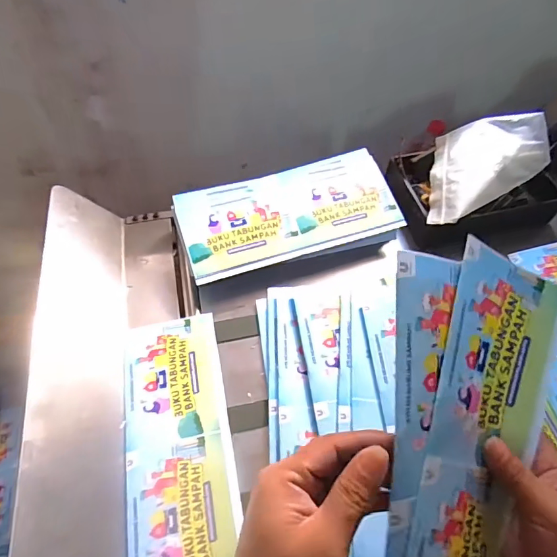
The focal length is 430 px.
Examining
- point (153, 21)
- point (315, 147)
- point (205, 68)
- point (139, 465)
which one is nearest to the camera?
point (139, 465)

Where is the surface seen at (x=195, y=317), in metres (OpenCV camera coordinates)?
(-0.111, 0.052, 0.573)

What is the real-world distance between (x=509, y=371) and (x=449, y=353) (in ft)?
0.24

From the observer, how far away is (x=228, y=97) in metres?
0.81

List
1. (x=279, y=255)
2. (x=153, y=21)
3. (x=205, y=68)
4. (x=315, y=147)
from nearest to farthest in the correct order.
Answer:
(x=279, y=255) < (x=153, y=21) < (x=205, y=68) < (x=315, y=147)

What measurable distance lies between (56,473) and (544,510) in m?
0.42

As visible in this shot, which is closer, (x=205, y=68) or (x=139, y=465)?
(x=139, y=465)

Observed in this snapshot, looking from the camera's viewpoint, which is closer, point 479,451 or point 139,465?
point 479,451

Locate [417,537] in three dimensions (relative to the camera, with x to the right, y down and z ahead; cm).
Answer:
(8.6, 15.9, 26.3)

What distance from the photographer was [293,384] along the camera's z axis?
502 millimetres

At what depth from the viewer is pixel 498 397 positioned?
32.2cm

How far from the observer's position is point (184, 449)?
1.564 ft

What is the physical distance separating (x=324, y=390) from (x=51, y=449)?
0.940 ft

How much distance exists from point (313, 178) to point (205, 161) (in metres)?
0.33

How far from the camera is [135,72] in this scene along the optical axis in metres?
0.72

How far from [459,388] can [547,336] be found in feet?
0.32

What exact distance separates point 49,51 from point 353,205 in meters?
0.51

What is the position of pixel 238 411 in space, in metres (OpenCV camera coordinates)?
(-0.047, 0.155, 0.503)

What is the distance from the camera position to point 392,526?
258mm

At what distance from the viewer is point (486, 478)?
1.021 ft

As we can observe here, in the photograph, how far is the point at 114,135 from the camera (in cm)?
80.1

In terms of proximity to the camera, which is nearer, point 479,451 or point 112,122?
point 479,451

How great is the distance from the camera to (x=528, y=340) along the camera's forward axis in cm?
33.0
